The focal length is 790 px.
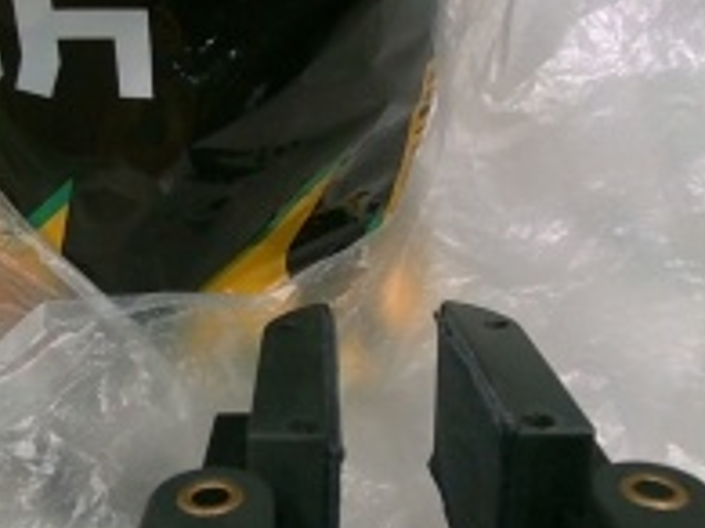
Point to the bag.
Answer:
[641,153]

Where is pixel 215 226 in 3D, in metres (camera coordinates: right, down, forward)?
(-0.022, -0.006, 0.126)

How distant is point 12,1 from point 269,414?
0.212 feet

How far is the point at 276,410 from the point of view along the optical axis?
77mm

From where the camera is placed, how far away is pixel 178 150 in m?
0.11

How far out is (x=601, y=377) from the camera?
180 millimetres

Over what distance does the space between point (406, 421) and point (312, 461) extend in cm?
9.9

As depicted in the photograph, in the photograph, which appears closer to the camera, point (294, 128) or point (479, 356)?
point (479, 356)

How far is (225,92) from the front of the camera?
0.11 meters

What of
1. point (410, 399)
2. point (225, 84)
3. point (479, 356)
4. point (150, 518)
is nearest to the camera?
point (150, 518)

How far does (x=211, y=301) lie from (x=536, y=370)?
55 millimetres

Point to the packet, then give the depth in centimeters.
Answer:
(99, 99), 10.8 centimeters

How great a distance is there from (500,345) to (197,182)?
0.176 ft

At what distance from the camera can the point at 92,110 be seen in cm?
10.9

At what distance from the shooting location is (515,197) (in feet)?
0.67

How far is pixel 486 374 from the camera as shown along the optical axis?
0.09 meters

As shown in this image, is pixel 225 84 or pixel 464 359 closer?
pixel 464 359

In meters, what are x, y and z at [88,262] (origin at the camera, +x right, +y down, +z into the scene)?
(-0.036, 0.000, 0.107)

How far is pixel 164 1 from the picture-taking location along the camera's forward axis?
102 millimetres
